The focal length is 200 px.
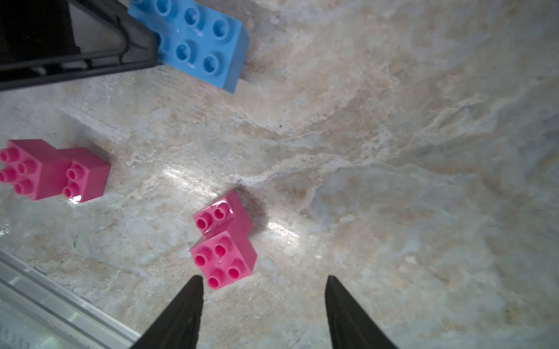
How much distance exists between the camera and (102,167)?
0.166 meters

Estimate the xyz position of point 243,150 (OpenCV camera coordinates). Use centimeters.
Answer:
(-1.8, -1.7, 15.0)

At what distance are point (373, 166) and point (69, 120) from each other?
0.829 ft

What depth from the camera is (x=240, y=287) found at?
0.174 m

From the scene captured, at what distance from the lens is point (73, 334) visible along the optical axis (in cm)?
22.6

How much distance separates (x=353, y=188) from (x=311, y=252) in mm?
58

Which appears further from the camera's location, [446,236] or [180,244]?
[180,244]

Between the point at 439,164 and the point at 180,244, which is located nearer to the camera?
the point at 439,164

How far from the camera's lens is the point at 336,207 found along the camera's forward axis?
14.6 centimetres

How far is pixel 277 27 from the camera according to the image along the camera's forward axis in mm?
130

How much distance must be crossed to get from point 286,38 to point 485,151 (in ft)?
0.474

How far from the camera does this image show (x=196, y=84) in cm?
14.6

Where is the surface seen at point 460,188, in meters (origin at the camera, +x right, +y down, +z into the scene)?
(0.128, 0.008, 0.130)

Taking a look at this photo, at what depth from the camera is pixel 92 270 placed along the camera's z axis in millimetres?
201

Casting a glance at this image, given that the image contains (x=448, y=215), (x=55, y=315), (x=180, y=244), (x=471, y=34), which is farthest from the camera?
(x=55, y=315)

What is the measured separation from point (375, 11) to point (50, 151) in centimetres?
24.7

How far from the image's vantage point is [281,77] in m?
0.135

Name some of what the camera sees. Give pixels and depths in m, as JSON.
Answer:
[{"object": "blue brick", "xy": [197, 39], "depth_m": 0.102}]
